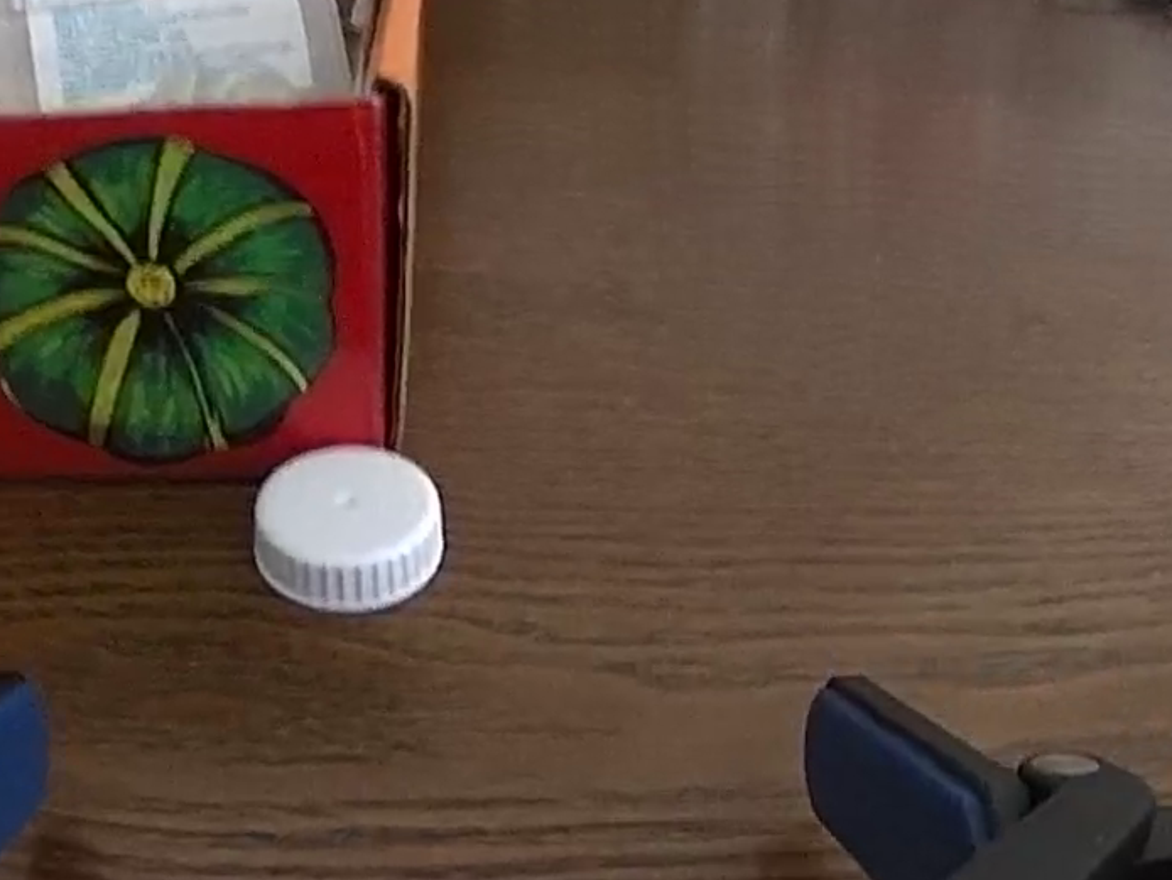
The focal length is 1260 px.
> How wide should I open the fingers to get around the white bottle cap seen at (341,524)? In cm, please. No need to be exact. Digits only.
3
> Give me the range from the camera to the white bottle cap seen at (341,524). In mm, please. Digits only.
190
